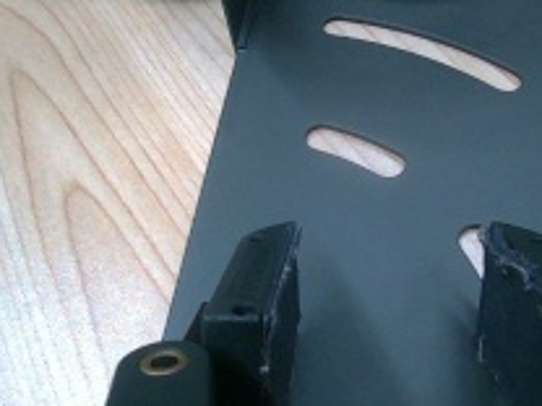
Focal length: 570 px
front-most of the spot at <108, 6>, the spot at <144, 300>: the spot at <144, 300>
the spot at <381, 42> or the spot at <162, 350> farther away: the spot at <381, 42>
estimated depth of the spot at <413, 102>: 14 centimeters
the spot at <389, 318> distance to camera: 9 centimeters
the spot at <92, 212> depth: 14 centimeters
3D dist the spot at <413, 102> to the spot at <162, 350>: 10 centimeters
